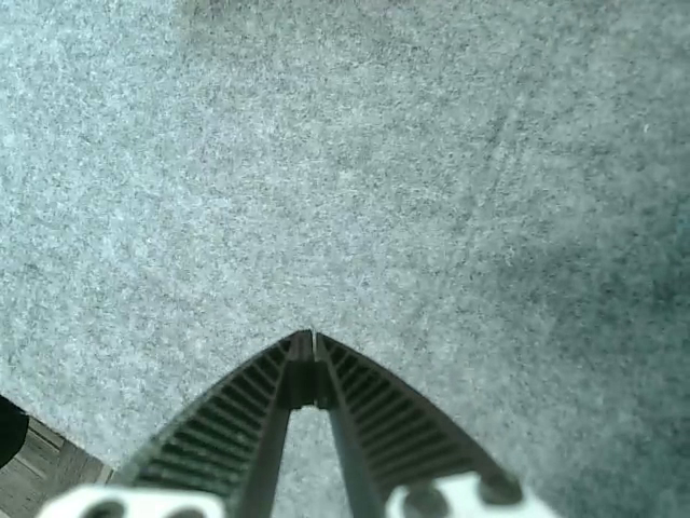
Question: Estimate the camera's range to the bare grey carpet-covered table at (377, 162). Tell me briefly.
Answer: Roughly 23.5 centimeters.

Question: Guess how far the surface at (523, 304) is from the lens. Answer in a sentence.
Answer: That's 21.4 centimeters.

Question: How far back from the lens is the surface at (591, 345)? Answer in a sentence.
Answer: The depth is 20.6 centimeters.

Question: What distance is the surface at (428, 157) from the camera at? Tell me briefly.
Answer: 22.8 centimeters, roughly.

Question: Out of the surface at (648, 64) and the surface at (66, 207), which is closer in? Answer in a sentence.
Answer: It looks like the surface at (648, 64) is nearer.

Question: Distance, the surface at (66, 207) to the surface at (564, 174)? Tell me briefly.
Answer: Somewhere around 26.7 centimeters.

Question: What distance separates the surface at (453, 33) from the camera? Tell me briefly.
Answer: 22.8 centimeters.

